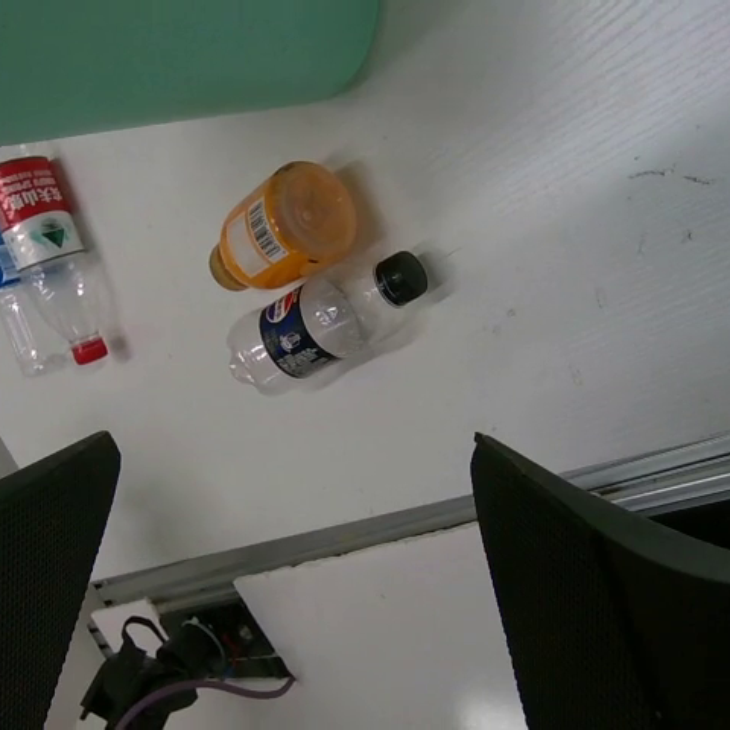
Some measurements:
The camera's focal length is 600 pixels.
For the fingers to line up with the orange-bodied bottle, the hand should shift 1.0cm to the left.
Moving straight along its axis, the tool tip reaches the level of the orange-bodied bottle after 20.2cm.
